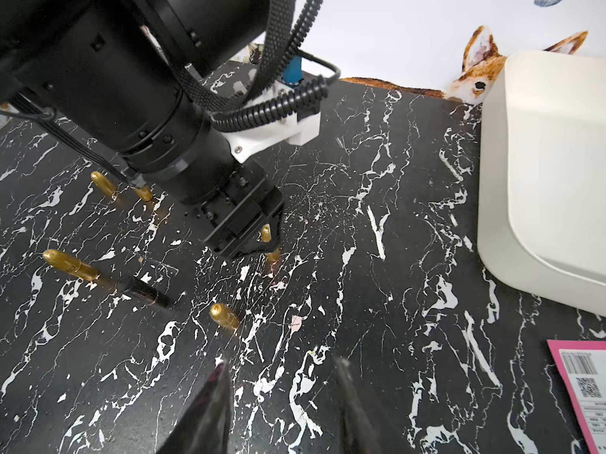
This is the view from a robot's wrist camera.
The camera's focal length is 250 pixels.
### whether the surface at (462, 271) is farther from the viewer than the surface at (135, 47)
Yes.

### Which one is farther, camera-wise: the surface at (192, 261) or the surface at (529, 108)?
The surface at (529, 108).

### distance from camera to the surface at (548, 59)?
42.1 cm.

### How far is it from the surface at (221, 264) over to the surface at (462, 271)?
31.7 cm.

### How far back from the lens is the surface at (286, 264)?
34.5 cm.

### Distance of the surface at (221, 264) from the lens?
34.4 cm.

